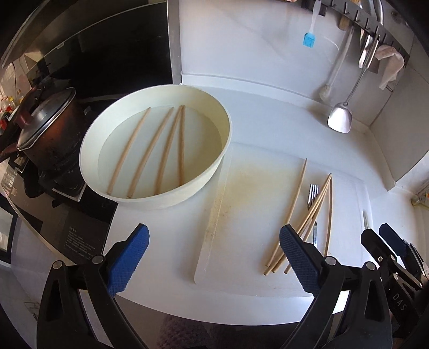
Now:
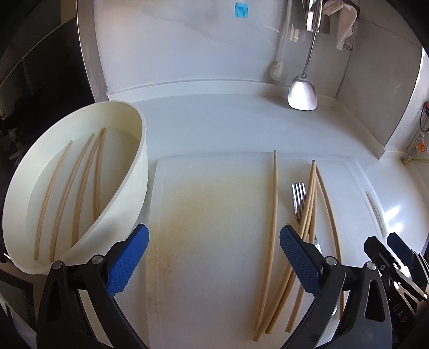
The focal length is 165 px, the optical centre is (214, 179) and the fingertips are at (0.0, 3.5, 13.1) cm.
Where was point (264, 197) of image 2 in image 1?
[291, 187]
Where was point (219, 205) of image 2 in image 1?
[264, 184]
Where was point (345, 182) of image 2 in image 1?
[349, 197]
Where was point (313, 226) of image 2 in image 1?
[316, 215]
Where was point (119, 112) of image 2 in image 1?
[202, 98]
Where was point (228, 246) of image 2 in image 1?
[263, 210]
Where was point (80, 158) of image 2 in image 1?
[163, 125]
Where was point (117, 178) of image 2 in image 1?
[199, 151]
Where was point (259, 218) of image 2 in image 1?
[285, 198]
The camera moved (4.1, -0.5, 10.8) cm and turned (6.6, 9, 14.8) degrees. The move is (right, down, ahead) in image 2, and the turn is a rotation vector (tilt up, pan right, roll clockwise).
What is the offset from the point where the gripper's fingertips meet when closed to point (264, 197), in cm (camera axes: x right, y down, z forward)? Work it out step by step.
Same point in image 1: (291, 187)
Lens distortion: small
Corrected for the turn = (291, 187) rotated by (-6.6, -9, -14.8) degrees = (264, 189)
Shift in y = 189 - 197 = -8 px, too small to triangulate
Depth by eye ~ 19.4 cm
Right of the camera ~ 6.1 cm
Down from the camera ~ 2.3 cm
Offset = (right, down, depth) - fingertips = (6.1, 2.3, 19.4) - (0.0, 3.5, 13.1) = (6.1, -1.2, 6.3) cm
Would the fingertips close on that exact spot? no
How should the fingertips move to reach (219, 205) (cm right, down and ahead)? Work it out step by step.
Same point in image 1: (264, 184)
Lens distortion: too large to triangulate
Depth by eye ~ 18.7 cm
Right of the camera = (x - centre x) * depth / focal length = (219 - 214) * 18.7 / 165 = 0.6 cm
Down from the camera = (y - centre y) * depth / focal length = (205 - 179) * 18.7 / 165 = 2.9 cm
Offset = (right, down, depth) - fingertips = (0.6, 2.9, 18.7) - (0.0, 3.5, 13.1) = (0.6, -0.6, 5.6) cm
Would the fingertips close on that exact spot? no
